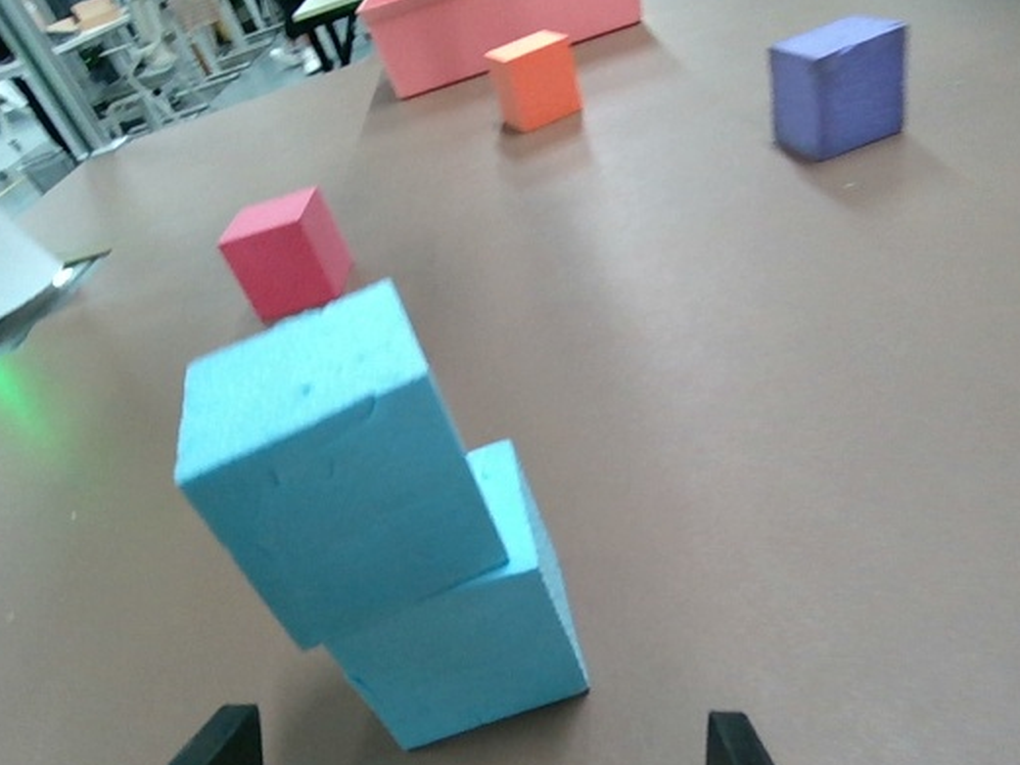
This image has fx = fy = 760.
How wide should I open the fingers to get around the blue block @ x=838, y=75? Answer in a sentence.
I'd say 7.7cm.

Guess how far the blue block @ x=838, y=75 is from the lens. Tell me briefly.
Maybe 43.3cm.

